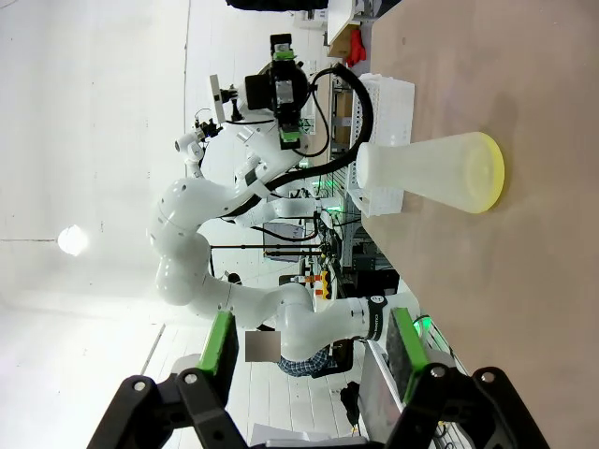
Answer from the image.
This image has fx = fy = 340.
In camera coordinates, pixel [224, 19] has a depth of 12 ft.
Pixel [335, 425] appears at a camera distance of 9 ft.
The straight-line distance between pixel [467, 80] and pixel [176, 60] is 14 ft.
Given pixel [467, 80] and pixel [87, 152], the farther one from the lens is pixel [87, 152].
From the lens, pixel [176, 60] is about 12 ft away.
In this photo, of pixel [87, 86] and pixel [451, 339], the one closer to the camera is pixel [451, 339].
Measured point to point, pixel [335, 425] and pixel [224, 19] are 15 ft apart.
